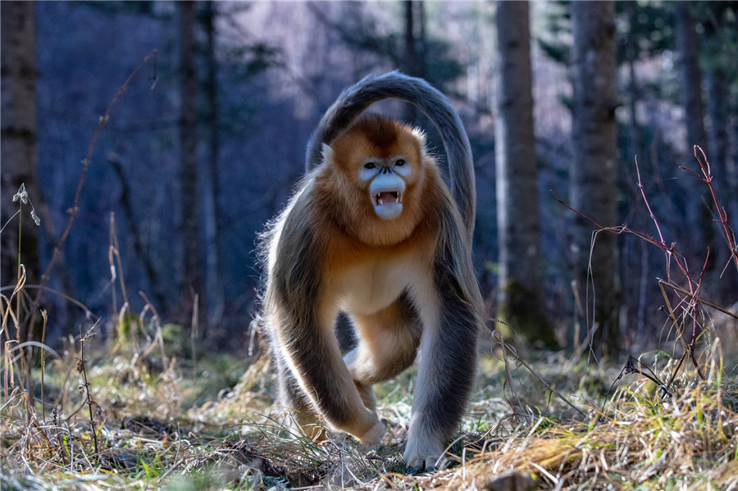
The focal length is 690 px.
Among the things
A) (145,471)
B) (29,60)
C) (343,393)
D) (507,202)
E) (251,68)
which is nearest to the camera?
(145,471)

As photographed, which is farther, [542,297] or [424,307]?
[542,297]

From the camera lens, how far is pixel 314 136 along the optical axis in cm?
347

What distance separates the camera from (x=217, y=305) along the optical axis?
11930 millimetres

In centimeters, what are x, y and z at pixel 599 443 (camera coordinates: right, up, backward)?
(65, -55, -193)

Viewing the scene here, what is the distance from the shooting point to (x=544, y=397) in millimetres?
3432

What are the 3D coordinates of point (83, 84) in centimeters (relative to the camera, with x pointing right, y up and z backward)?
(-999, 565, -2403)

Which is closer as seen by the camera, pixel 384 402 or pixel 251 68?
pixel 384 402

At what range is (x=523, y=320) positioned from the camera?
5793 millimetres

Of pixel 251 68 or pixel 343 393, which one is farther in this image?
pixel 251 68

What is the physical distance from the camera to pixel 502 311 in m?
5.87

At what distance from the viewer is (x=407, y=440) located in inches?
108

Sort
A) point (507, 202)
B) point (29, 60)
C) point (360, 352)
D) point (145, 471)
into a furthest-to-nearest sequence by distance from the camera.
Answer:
point (507, 202)
point (29, 60)
point (360, 352)
point (145, 471)

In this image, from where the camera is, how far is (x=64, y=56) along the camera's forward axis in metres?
24.3

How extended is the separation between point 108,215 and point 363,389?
20268 millimetres

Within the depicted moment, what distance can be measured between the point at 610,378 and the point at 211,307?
1456 cm

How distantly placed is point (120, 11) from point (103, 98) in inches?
504

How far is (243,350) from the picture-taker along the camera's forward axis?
732 cm

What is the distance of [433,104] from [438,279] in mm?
965

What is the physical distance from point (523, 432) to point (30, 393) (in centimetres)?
187

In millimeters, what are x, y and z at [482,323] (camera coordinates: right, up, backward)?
(461, -316, -2789)

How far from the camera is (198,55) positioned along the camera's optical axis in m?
12.7

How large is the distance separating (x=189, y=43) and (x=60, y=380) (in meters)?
6.62
